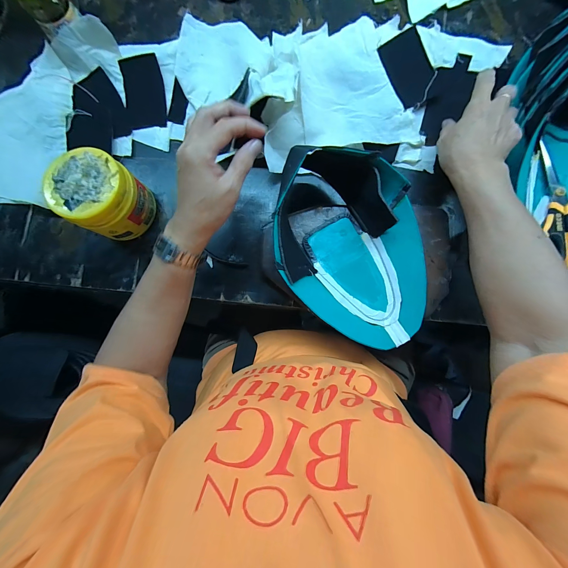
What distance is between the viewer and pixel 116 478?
19.0 cm

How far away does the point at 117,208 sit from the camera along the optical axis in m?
0.311

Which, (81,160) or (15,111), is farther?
(15,111)

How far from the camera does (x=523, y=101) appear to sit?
0.344m

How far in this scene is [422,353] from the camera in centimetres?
91.2

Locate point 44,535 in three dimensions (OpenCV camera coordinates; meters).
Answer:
(-0.142, 0.149, 0.150)

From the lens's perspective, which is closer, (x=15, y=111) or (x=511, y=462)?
(x=511, y=462)

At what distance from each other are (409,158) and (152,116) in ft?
1.332

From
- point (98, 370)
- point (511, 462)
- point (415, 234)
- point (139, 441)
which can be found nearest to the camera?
point (511, 462)

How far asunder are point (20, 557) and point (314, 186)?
1.443 feet

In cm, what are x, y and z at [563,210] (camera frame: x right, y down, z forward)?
(38.1, -10.0, 34.3)

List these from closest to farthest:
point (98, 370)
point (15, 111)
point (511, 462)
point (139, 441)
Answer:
point (511, 462) < point (139, 441) < point (98, 370) < point (15, 111)

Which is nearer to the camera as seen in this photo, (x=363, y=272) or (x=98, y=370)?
(x=98, y=370)

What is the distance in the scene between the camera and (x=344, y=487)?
0.604 ft

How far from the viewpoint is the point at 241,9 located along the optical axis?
41.8 centimetres

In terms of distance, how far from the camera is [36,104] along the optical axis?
37.1cm

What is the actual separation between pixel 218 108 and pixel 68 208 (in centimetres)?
20.7

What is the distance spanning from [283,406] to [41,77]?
1.922ft

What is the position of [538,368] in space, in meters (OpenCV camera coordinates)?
(0.218, 0.073, 0.216)

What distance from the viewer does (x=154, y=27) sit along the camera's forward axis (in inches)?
16.25

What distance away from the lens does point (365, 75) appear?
37.2cm

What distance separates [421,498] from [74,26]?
651 mm

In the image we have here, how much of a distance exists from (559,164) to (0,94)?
2.776ft
